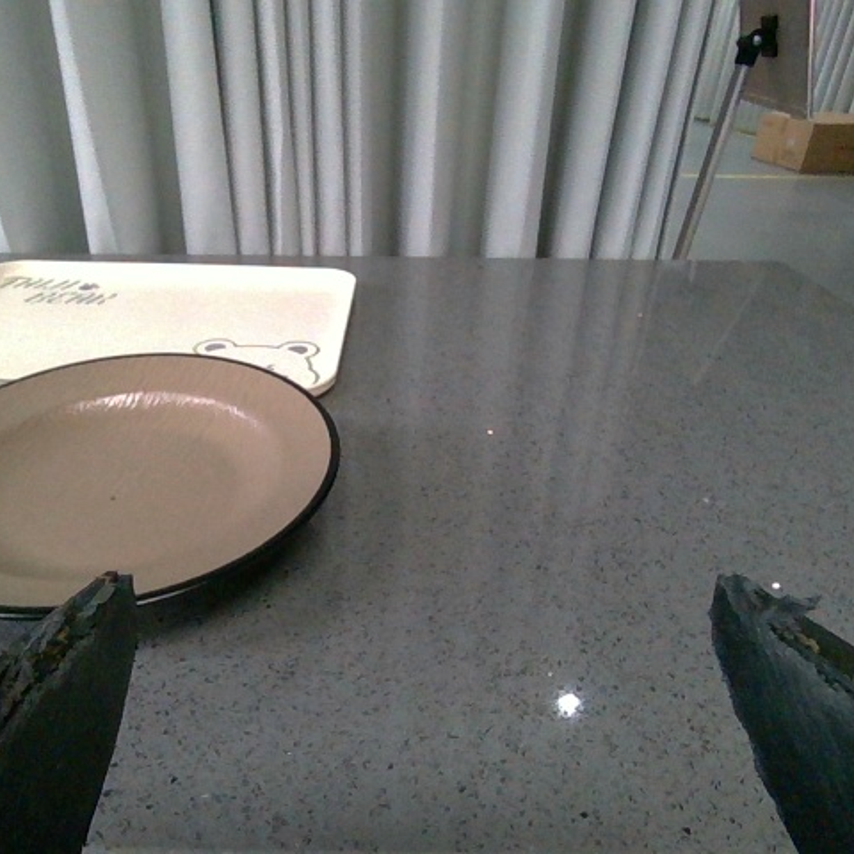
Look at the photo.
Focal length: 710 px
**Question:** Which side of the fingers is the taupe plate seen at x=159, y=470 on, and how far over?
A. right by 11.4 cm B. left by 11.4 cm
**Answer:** B. left by 11.4 cm

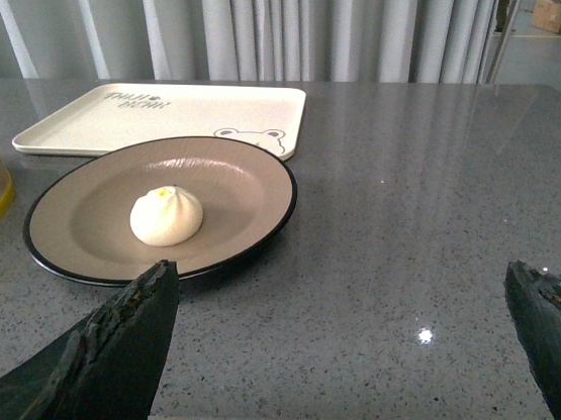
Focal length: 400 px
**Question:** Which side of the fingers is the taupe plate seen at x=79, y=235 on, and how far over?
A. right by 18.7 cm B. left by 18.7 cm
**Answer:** B. left by 18.7 cm

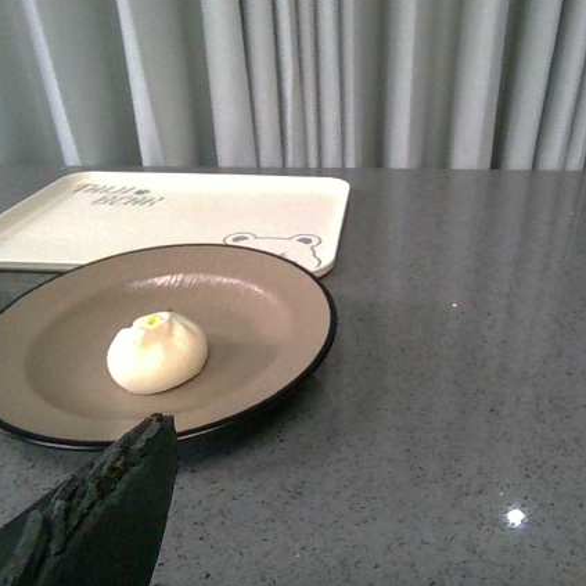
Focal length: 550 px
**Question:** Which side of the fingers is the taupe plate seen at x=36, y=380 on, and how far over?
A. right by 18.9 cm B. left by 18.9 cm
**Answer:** B. left by 18.9 cm

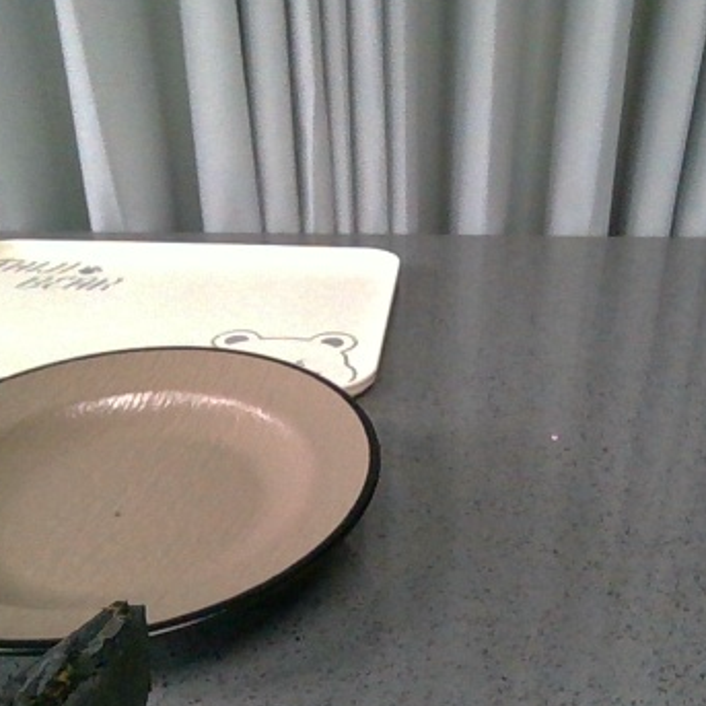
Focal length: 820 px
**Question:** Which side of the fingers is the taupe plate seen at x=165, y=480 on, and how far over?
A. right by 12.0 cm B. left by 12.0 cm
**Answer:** B. left by 12.0 cm

